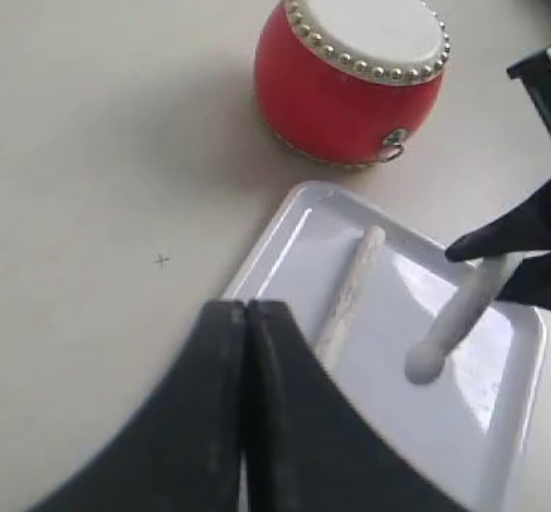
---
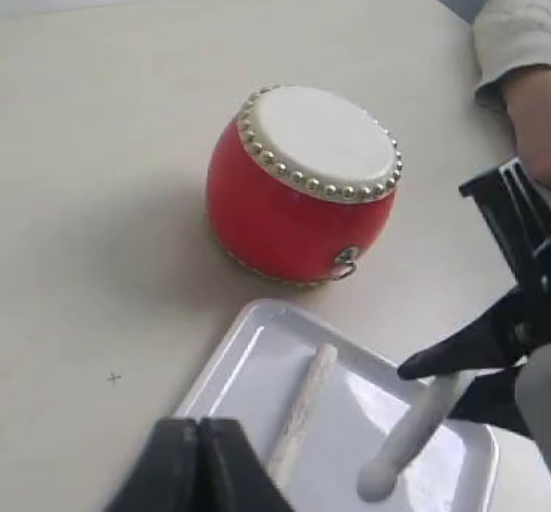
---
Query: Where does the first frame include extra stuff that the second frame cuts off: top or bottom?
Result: bottom
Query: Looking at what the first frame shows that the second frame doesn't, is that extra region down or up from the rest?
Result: down
